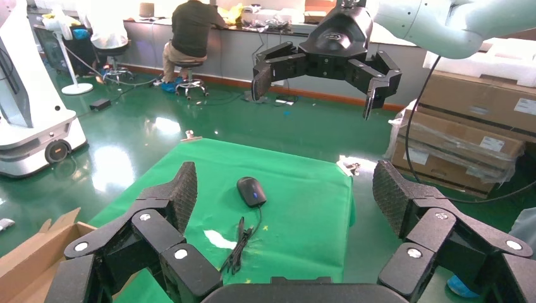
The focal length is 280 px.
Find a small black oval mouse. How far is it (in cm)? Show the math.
Pixel: (251, 191)
Opposite edges: (241, 196), (261, 186)
Size in the image = √((261 - 241)² + (196 - 186)²) = 22 px
True size ≈ 5.8 cm
Distance = focal length × true size / size in the image = 280 × 5.8 / 22 = 73.8 cm
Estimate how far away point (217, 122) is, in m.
2.612
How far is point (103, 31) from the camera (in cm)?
304.0
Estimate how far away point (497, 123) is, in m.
1.589
